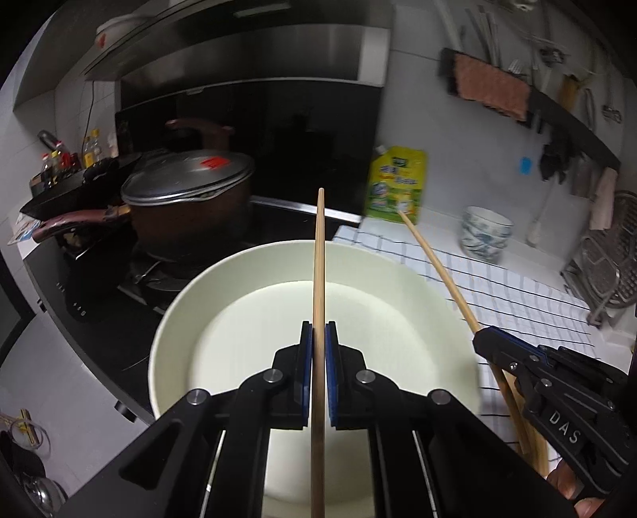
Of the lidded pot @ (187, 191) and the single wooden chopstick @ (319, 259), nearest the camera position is the single wooden chopstick.
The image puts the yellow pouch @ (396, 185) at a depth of 51.2 centimeters.
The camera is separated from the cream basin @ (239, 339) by 24.3 centimeters.
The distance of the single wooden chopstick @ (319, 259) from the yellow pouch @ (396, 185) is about 43.5 centimeters.
